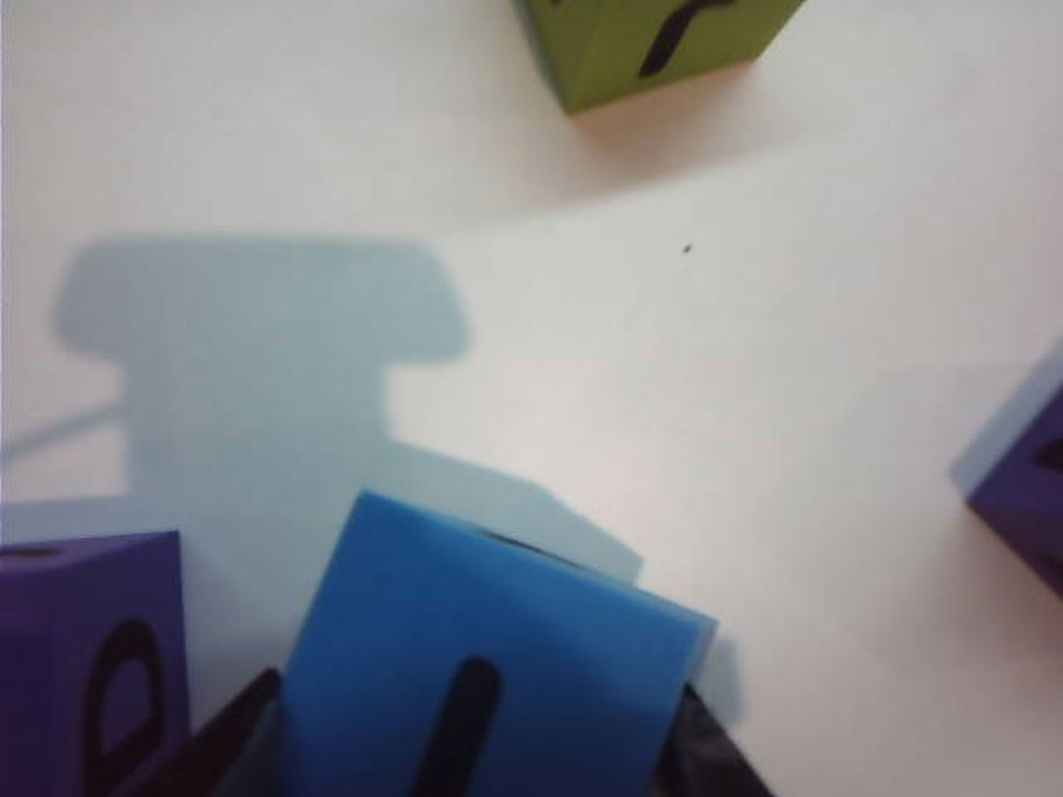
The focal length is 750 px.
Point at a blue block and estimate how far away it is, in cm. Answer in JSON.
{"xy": [467, 663], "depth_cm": 9.2}
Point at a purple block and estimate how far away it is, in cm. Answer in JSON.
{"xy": [93, 684], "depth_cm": 12.1}
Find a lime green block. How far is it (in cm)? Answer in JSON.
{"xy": [610, 48], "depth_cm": 14.6}
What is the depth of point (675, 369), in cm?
17.5
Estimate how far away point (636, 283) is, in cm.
17.6
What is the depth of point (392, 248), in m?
0.17
